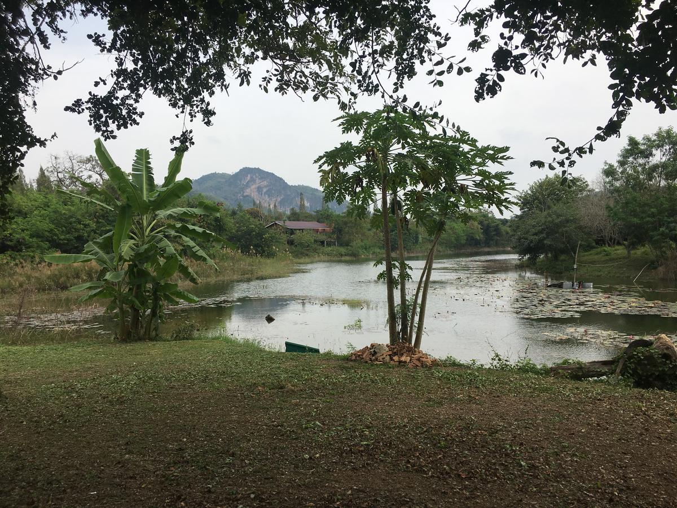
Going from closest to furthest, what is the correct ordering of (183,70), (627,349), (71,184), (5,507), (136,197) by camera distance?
(5,507) → (183,70) → (627,349) → (136,197) → (71,184)

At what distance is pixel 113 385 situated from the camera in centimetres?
407

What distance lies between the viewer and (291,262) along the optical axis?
1497 inches

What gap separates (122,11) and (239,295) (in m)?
14.8

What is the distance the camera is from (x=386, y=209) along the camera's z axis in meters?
6.15

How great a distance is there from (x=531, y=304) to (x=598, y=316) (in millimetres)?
2637

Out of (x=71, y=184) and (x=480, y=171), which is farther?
(x=71, y=184)

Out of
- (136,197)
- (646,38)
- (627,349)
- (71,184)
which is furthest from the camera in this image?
(71,184)

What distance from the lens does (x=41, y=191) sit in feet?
94.9

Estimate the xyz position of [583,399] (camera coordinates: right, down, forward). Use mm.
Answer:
(2167, 1284, 3756)

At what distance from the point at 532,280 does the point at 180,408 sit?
2289cm

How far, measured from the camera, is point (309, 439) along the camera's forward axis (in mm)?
2697

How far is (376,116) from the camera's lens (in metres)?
5.34

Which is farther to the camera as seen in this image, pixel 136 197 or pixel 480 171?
pixel 136 197

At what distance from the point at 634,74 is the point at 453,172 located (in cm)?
324

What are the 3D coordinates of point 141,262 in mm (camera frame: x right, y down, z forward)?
(-3578, 159, 7730)

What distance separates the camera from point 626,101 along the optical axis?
8.29 feet

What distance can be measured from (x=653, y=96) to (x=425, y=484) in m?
2.50

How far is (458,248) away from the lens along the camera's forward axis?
197 ft

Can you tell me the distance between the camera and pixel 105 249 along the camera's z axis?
312 inches

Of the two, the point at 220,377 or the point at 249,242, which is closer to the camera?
the point at 220,377

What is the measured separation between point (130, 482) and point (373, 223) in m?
5.16

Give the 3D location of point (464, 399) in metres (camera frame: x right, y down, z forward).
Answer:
(1.09, 1.27, 3.71)
